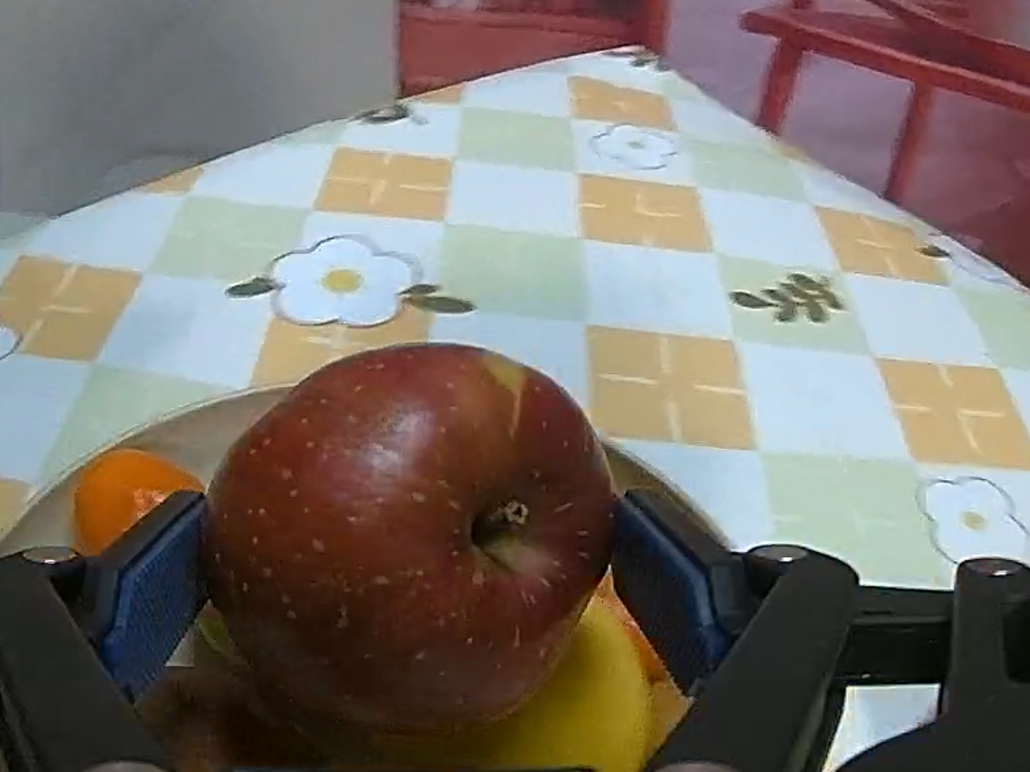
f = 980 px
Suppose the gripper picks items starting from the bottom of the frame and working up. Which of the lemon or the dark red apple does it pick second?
The dark red apple

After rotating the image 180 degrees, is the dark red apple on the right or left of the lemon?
Right

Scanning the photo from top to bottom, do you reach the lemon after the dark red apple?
Yes

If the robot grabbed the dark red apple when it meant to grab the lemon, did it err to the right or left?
Left

